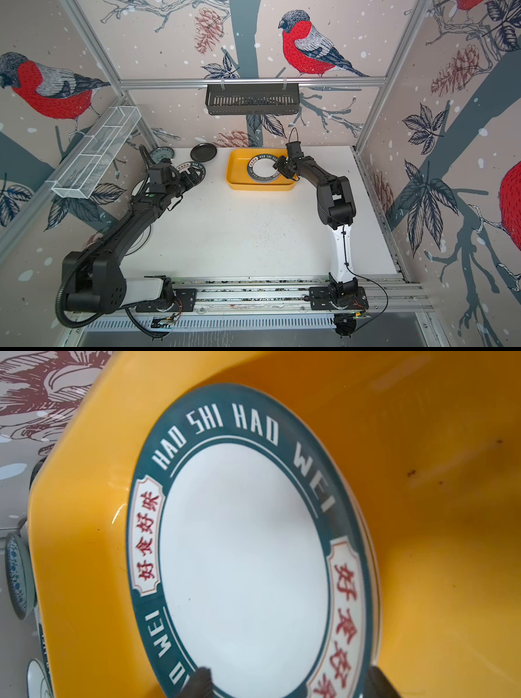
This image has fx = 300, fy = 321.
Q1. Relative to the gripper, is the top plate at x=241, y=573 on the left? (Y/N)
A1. Y

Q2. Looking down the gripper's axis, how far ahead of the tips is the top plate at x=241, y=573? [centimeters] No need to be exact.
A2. approx. 7 cm

